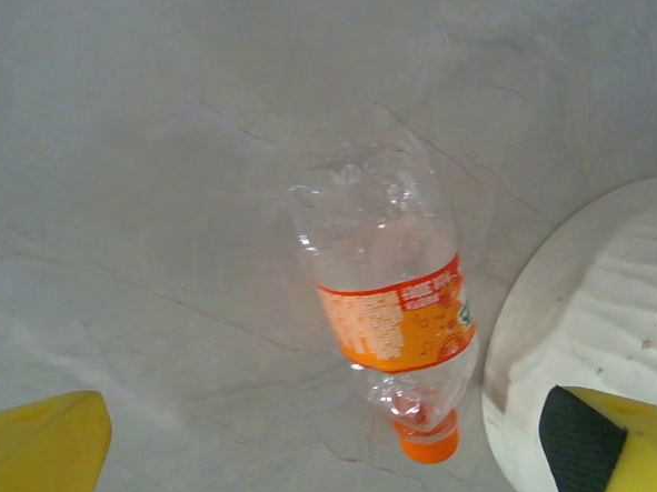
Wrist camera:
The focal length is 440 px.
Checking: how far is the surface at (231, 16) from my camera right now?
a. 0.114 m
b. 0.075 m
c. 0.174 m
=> c
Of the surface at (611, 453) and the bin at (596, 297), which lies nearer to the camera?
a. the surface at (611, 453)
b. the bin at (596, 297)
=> a
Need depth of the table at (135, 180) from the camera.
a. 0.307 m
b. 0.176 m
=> b
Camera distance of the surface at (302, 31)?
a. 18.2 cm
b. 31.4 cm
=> a
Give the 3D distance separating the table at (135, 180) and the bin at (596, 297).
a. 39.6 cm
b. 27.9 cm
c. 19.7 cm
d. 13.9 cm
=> c
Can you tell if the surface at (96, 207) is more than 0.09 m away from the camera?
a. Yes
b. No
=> a
